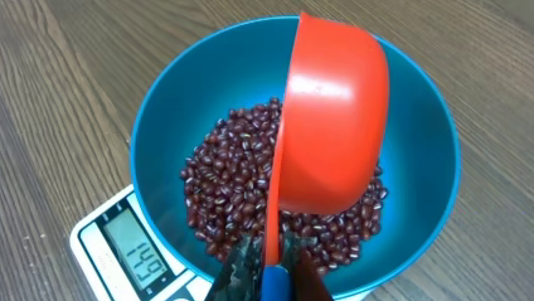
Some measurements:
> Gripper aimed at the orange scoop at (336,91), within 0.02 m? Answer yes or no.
No
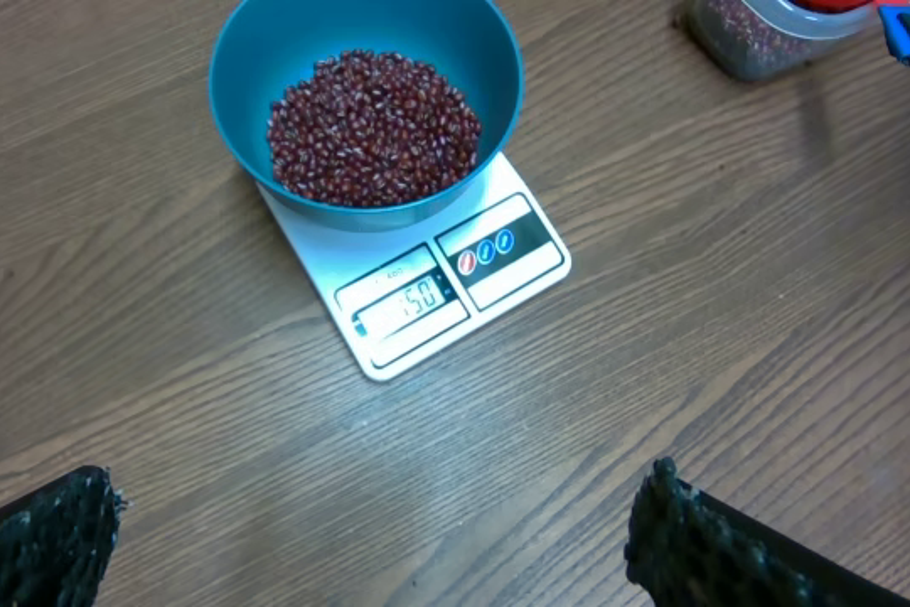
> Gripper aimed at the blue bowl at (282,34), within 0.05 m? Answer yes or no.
No
